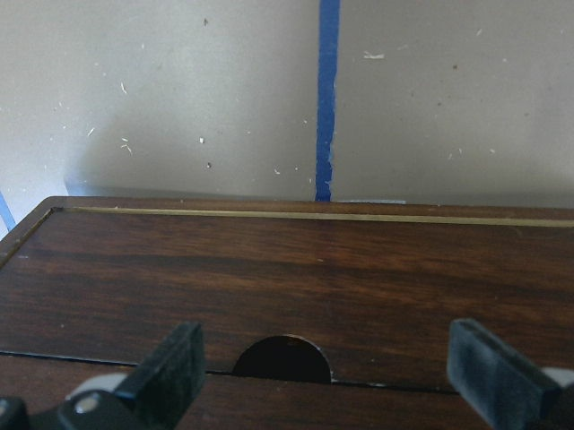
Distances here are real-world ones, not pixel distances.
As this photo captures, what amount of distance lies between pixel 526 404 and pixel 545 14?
18.4cm

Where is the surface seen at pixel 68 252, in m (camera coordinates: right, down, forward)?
(-0.125, 0.021, 0.232)

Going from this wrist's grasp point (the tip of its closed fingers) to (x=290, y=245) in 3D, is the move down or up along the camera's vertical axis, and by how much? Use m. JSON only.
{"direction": "up", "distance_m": 0.021}

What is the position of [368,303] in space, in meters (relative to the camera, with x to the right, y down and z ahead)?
(0.034, 0.041, 0.193)

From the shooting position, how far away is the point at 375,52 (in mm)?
210

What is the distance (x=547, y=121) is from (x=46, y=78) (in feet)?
0.910

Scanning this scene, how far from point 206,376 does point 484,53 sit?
19.6 cm

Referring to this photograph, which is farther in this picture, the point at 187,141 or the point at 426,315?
the point at 187,141

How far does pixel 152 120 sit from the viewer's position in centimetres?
24.7

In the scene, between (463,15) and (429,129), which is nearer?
(463,15)

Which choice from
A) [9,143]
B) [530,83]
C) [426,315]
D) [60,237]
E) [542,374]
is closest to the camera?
[542,374]

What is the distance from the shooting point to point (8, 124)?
0.855 feet

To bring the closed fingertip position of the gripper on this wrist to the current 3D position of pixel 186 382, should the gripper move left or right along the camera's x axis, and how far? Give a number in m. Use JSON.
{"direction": "left", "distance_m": 0.044}

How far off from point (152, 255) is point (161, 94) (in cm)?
9.1

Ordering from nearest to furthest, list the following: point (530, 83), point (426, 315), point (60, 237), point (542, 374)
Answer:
point (542, 374), point (426, 315), point (530, 83), point (60, 237)

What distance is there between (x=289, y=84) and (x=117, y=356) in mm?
155

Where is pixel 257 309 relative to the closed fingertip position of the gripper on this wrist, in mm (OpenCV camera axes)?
(-28, 5, 34)

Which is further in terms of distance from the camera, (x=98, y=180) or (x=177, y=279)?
(x=98, y=180)

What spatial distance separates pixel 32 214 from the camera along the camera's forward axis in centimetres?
26.3

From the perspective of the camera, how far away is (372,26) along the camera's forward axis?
0.668 feet

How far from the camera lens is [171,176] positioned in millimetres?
268

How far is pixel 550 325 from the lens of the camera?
0.591 ft

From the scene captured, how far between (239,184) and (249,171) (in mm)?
12

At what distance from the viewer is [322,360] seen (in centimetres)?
16.9

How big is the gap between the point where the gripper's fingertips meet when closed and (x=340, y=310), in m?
0.033

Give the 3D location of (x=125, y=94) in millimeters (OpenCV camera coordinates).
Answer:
(-97, -68, 240)

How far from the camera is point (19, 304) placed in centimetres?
20.0
